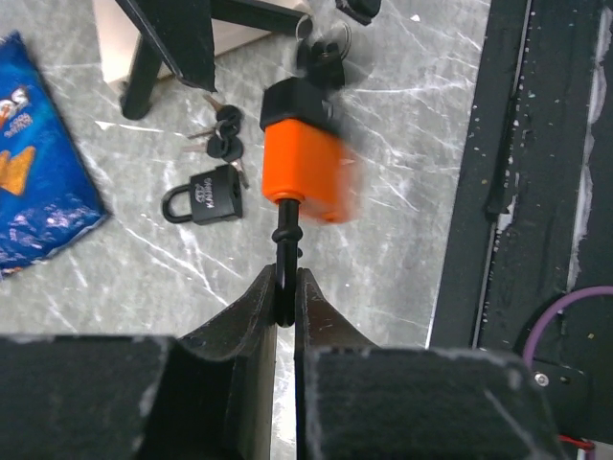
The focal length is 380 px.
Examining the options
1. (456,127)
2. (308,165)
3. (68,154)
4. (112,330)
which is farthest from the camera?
(68,154)

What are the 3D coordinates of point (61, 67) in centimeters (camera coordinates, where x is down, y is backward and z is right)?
(-22.0, -49.5, -32.5)

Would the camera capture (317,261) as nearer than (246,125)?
Yes

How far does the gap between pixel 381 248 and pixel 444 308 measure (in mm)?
78

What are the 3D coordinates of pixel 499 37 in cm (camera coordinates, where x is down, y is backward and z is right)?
(-20.0, -38.1, 19.9)

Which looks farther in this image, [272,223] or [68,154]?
[68,154]

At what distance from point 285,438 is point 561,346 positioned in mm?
321

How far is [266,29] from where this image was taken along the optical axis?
0.397m

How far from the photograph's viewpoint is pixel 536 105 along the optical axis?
1.167 ft

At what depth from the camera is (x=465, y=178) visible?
1.187 feet

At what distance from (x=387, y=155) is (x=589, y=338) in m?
0.235

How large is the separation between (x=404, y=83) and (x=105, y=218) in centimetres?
36.4

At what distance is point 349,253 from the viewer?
0.365 meters

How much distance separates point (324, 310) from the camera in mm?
100

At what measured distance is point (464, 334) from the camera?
1.094 feet

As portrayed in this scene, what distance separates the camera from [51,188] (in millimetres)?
416

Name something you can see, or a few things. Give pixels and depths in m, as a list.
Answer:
- table [402,220]: 0.361 m
- chip bag [43,183]: 0.418 m
- dark metal shackle [284,241]: 0.126 m
- padlock [305,176]: 0.125 m

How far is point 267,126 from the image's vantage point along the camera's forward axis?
0.432 ft
